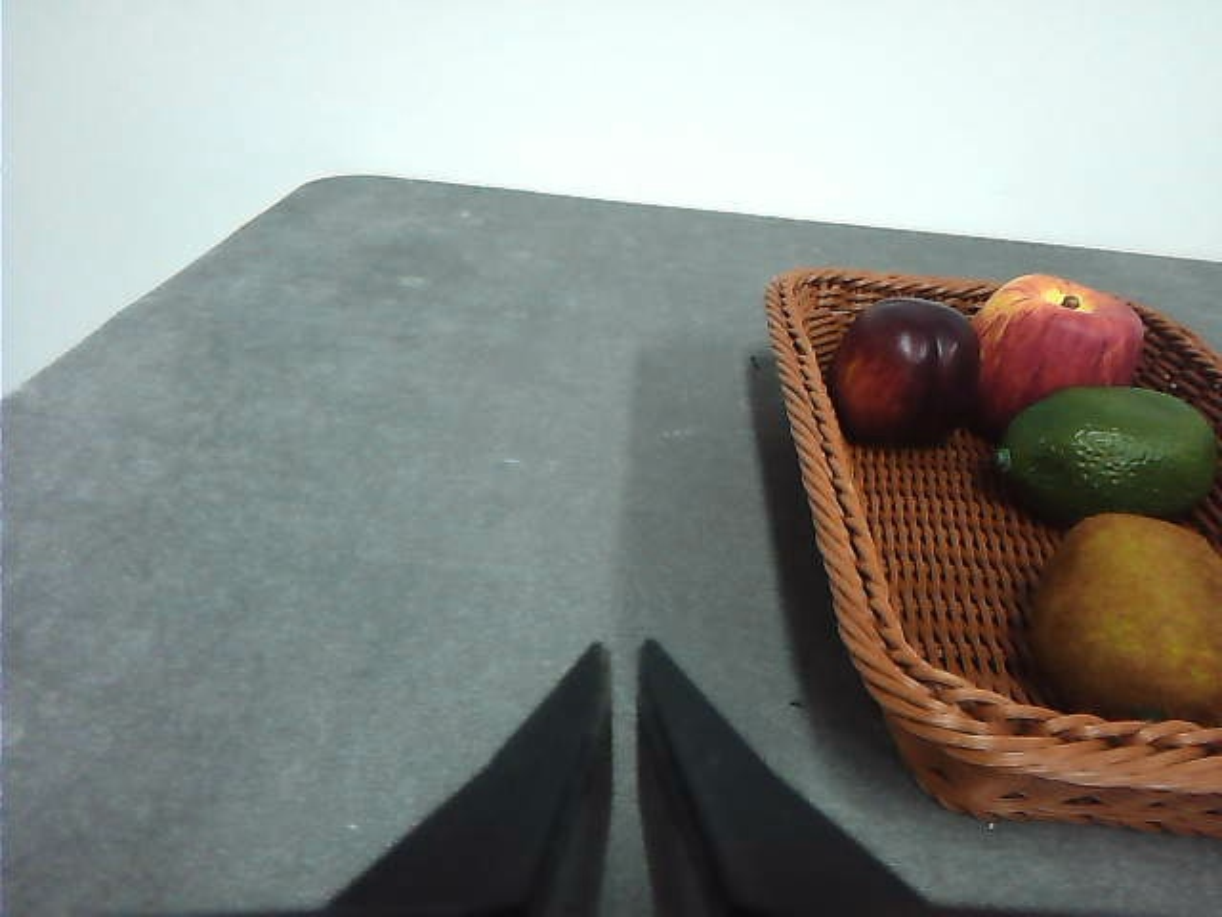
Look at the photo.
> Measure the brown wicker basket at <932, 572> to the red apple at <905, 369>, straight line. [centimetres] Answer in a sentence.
The direct distance between the brown wicker basket at <932, 572> and the red apple at <905, 369> works out to 8.9 centimetres.
